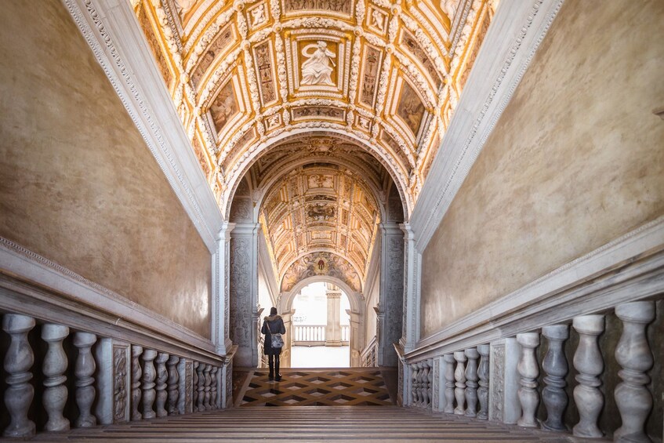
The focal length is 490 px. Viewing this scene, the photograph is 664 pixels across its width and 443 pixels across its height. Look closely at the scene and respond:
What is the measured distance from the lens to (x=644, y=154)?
7.73 ft

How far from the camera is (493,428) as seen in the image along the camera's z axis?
124 inches

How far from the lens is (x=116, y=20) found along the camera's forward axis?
382 centimetres

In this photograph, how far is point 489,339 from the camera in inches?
145

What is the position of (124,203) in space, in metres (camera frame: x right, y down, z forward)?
(-1.79, -0.16, 4.19)

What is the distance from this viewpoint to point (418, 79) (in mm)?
6504

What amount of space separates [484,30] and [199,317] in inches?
220

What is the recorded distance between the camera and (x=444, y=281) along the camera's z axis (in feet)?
21.8

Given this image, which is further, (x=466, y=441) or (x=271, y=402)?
(x=271, y=402)

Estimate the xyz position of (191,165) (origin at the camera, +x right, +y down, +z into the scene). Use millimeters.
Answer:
(-1807, -717, 6266)

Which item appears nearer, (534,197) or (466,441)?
(466,441)

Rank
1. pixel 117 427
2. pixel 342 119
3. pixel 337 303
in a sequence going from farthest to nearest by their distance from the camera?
pixel 337 303 → pixel 342 119 → pixel 117 427

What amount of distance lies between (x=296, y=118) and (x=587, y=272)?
6.81m

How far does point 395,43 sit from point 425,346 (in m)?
3.95

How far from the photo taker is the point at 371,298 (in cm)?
2006

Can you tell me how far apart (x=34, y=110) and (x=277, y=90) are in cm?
530

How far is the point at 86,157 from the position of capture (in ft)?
11.5

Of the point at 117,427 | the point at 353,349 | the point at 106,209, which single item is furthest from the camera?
the point at 353,349

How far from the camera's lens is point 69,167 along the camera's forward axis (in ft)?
10.7

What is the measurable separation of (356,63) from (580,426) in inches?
235

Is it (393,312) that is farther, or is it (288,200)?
(288,200)

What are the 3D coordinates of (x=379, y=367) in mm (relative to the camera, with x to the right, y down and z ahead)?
(1211, 3692, 12320)

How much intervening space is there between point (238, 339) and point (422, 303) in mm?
6310
